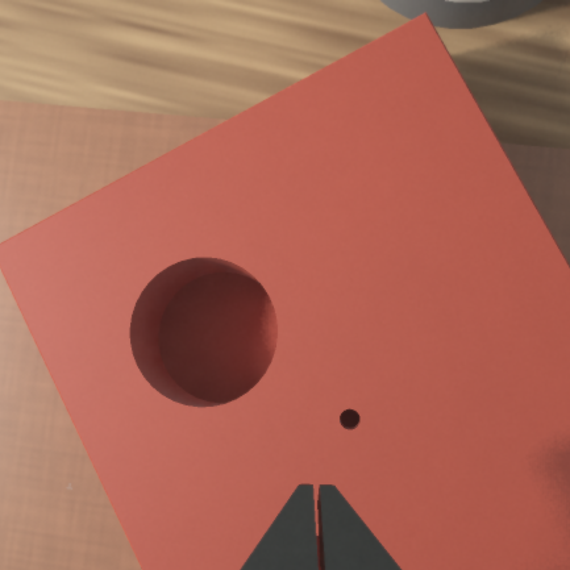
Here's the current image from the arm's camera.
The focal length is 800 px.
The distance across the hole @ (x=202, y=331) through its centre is 0.03 m.
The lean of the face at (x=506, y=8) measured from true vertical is 0°.
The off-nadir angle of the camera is 8°.
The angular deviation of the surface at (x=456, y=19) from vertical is 0°.
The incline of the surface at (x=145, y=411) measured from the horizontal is 0°.
